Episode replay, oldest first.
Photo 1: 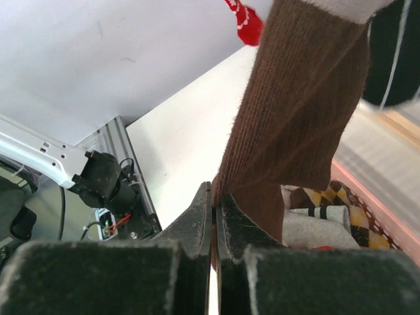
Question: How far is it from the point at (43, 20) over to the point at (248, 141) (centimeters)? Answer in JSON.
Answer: {"value_cm": 68.2}

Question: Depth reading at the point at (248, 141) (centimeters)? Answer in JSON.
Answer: {"value_cm": 11.3}

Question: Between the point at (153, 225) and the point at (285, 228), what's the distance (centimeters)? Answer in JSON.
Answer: {"value_cm": 28.2}

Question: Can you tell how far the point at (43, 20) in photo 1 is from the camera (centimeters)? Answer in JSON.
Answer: {"value_cm": 60.8}

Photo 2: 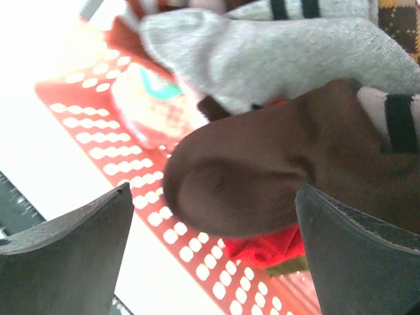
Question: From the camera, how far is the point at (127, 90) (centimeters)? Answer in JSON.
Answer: {"value_cm": 22.9}

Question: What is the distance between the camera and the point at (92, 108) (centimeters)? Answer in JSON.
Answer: {"value_cm": 23.0}

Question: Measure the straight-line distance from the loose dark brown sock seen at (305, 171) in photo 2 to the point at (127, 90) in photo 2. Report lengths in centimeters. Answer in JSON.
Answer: {"value_cm": 15.4}

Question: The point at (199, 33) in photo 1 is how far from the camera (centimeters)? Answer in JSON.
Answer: {"value_cm": 75.3}

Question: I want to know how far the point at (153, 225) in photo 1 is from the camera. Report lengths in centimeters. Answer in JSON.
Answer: {"value_cm": 54.5}

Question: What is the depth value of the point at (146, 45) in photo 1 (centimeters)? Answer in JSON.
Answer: {"value_cm": 72.2}

